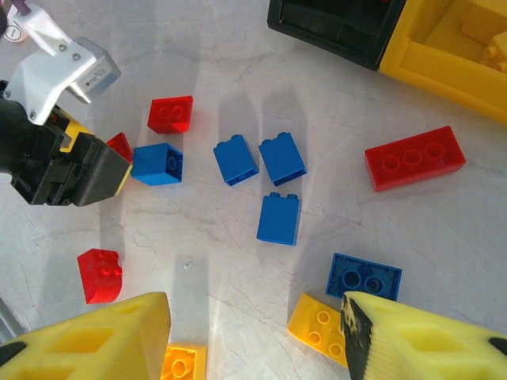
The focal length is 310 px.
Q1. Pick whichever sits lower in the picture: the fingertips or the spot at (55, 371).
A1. The spot at (55, 371).

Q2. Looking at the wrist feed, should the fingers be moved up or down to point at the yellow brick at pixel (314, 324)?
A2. Down.

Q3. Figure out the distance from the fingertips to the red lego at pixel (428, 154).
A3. 20.5 centimetres.

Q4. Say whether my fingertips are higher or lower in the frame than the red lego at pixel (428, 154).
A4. Lower.

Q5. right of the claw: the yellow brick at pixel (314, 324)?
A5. Yes.

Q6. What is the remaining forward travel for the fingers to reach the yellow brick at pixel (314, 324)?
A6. 9.5 centimetres.

